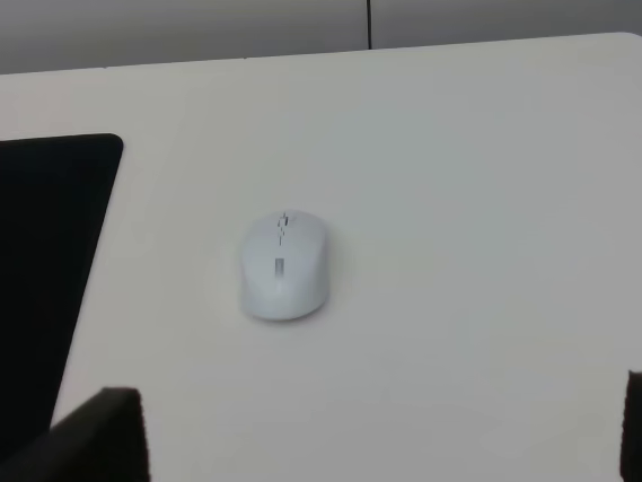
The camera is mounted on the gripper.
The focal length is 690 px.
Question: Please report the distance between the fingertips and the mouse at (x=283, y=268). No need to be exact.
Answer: 347 millimetres

